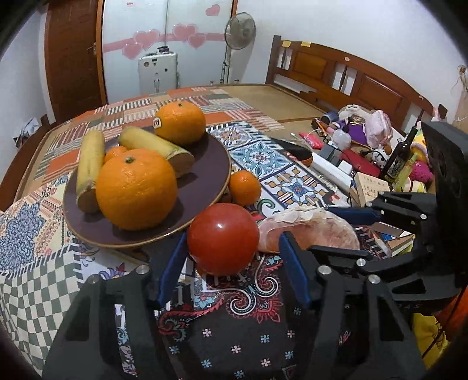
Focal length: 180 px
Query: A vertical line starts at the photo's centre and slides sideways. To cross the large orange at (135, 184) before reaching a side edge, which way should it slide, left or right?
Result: left
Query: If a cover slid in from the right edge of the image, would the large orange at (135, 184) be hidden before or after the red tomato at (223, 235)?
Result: after
